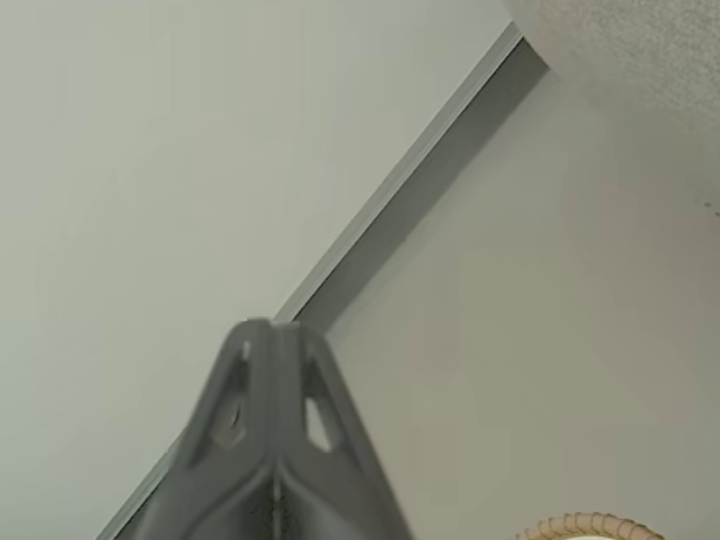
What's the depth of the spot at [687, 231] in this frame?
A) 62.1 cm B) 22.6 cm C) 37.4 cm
A
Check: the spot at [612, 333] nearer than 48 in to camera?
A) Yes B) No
A
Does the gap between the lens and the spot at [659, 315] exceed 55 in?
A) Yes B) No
B
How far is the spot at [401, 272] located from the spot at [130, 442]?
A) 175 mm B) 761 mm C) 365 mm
C
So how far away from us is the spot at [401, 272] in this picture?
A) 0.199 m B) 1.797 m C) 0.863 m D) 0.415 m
C
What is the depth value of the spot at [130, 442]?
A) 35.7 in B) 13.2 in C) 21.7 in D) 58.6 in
A
